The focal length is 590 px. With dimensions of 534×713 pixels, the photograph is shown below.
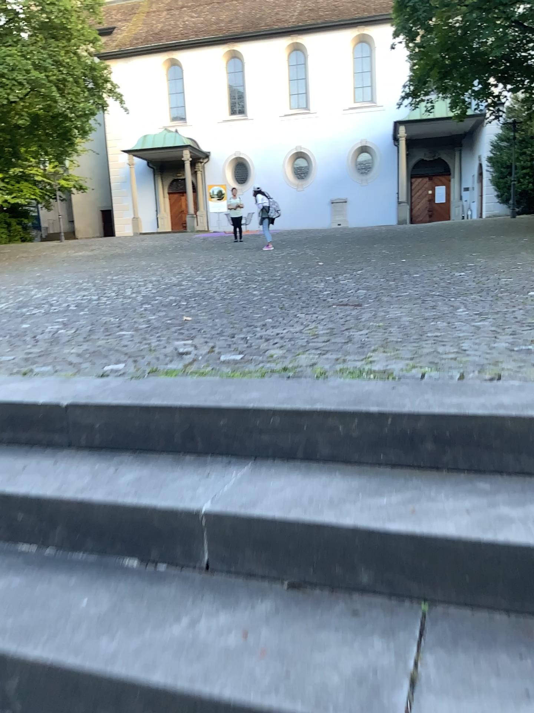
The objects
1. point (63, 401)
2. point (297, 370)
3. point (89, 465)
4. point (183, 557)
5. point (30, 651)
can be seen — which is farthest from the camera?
point (297, 370)

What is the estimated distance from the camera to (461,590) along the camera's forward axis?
3.65ft

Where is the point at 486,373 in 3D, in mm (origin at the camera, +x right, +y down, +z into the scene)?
(677, 75, 1809)

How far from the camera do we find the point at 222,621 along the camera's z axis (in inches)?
45.2

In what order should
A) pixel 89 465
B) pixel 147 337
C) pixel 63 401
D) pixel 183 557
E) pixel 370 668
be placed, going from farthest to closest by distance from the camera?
pixel 147 337, pixel 63 401, pixel 89 465, pixel 183 557, pixel 370 668

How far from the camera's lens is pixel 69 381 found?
2.11 meters

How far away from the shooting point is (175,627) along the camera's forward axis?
1.15 m

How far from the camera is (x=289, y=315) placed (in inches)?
151

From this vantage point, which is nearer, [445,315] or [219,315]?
[445,315]

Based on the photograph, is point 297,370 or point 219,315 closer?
point 297,370

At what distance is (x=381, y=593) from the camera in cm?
118

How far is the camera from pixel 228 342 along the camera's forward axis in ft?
9.80

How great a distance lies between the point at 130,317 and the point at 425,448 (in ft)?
10.1

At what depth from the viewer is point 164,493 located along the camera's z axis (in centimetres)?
143

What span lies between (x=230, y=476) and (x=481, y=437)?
612mm

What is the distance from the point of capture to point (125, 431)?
1712 mm

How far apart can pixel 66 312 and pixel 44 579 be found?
3567 mm

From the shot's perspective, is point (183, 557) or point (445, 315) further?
point (445, 315)

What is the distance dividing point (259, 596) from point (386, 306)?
2.91 meters

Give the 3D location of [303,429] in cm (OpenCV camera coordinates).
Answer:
(10, 21, 153)

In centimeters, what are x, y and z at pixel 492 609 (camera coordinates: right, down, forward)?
(43, 49, 111)

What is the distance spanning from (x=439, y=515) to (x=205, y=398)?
2.52 ft

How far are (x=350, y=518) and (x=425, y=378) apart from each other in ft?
2.22
